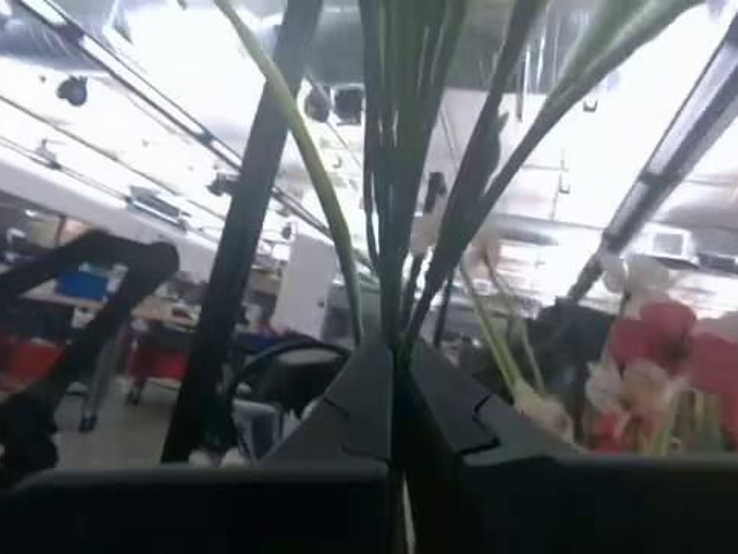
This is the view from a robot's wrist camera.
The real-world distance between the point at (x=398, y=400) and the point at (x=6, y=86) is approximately 16.1ft.
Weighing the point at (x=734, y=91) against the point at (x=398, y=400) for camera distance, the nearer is the point at (x=398, y=400).
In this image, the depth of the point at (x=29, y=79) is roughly 12.6ft.
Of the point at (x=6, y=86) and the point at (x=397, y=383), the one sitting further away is the point at (x=6, y=86).
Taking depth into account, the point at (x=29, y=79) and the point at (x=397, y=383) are 16.1ft apart.
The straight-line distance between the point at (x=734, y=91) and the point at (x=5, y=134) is 15.7ft.
